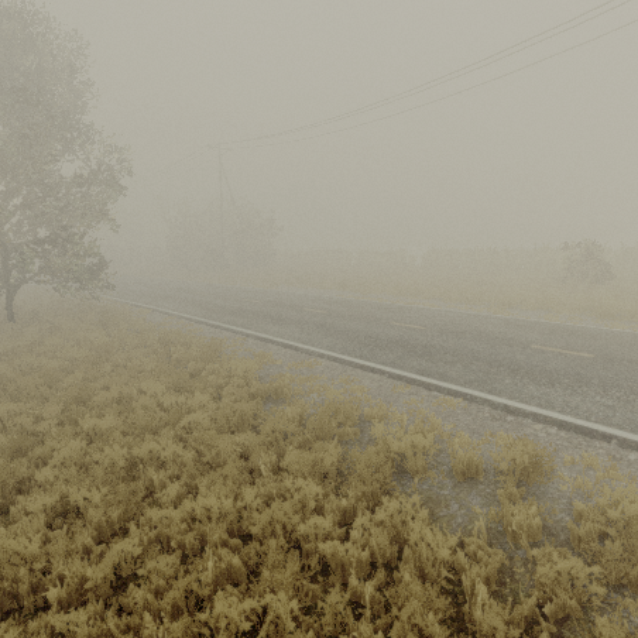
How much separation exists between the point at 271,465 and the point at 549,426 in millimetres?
4946

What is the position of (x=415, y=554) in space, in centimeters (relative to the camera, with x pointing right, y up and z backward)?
(107, -263, -511)

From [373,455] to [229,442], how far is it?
2841 mm

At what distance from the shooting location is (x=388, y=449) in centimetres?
723

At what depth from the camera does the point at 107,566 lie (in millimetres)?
5061

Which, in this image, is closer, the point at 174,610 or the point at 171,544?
the point at 174,610

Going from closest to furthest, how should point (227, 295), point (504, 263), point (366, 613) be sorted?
point (366, 613) < point (227, 295) < point (504, 263)

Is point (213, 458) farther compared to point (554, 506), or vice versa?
point (213, 458)

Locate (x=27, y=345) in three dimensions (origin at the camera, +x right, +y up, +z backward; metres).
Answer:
(-10.11, -0.91, -15.38)

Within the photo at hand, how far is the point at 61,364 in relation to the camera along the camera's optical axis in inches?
535

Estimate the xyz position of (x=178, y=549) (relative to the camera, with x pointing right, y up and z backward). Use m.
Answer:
(-1.81, -2.96, -5.76)

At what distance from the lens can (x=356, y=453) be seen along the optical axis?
23.1 ft

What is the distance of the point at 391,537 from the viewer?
565 cm

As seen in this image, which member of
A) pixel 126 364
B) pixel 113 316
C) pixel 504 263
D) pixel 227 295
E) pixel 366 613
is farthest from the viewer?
pixel 504 263

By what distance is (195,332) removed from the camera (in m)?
17.7

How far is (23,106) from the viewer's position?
16687mm

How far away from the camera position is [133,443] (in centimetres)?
813

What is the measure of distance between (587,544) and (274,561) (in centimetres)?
357

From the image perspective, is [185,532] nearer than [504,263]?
Yes

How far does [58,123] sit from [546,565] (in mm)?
20798

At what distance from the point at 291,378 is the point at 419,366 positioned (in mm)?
3237

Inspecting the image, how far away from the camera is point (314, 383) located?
11.2 metres
